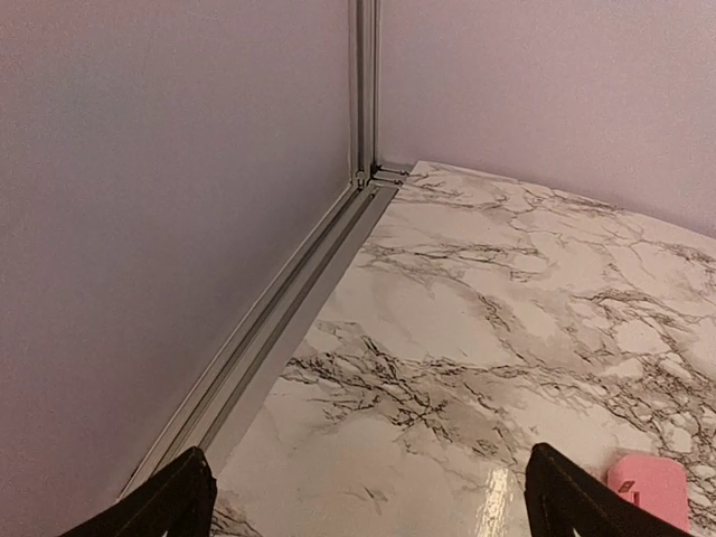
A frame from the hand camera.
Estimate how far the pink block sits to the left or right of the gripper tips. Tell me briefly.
Roughly 170 mm to the right for the pink block.
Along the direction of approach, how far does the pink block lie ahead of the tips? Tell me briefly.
Approximately 31 mm.
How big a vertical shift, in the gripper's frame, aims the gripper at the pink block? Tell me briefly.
Move 91 mm down.
